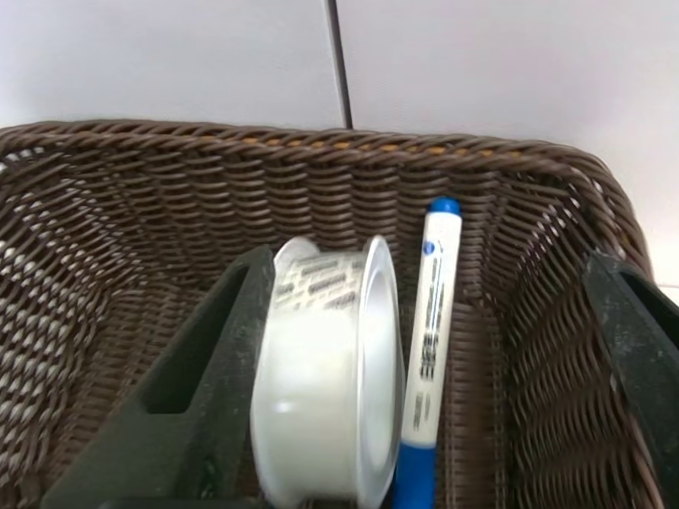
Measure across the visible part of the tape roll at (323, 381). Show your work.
Real span ≈ 8.8 cm
Edge pixels: (322, 497), (335, 251)
Span in the image = sqrt((335 - 322)^2 + (497 - 251)^2) = 246 px
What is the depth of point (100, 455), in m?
0.07
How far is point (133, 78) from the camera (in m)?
0.21
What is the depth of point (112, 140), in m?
0.23
